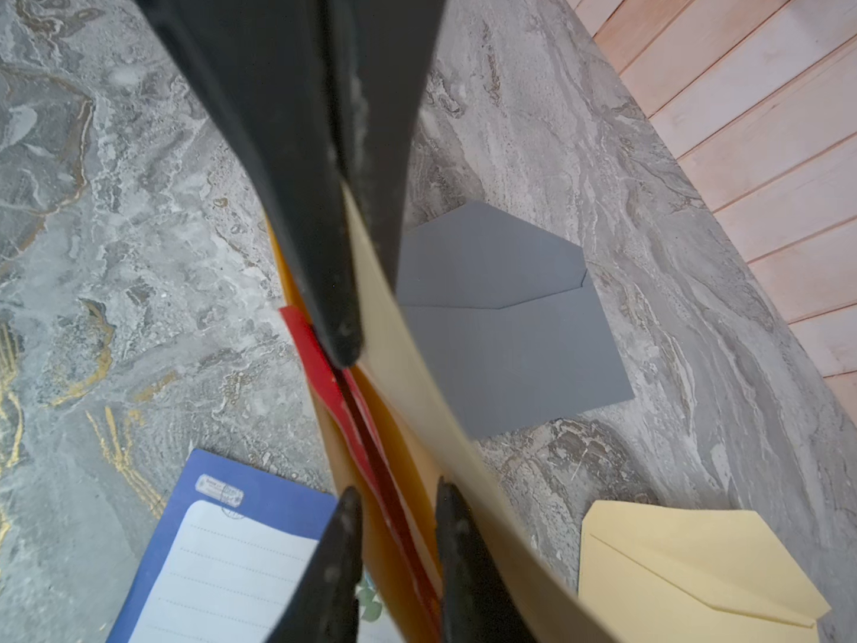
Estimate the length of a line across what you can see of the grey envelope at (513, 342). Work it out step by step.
Actual span ≈ 17.3 cm
Opposite edges: (465, 205), (542, 422)
Span in pixels = √((542 - 465)² + (422 - 205)²) = 230 px
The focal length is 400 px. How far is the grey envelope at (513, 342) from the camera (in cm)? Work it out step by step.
Distance = focal length · actual span / span in pixels = 400 · 17.3 / 230 = 30.1 cm
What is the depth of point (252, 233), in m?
0.267
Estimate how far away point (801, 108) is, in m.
0.419
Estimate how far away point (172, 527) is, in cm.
19.5
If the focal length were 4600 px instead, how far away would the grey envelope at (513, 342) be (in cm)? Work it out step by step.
Distance = focal length · actual span / span in pixels = 4600 · 17.3 / 230 = 346.0 cm
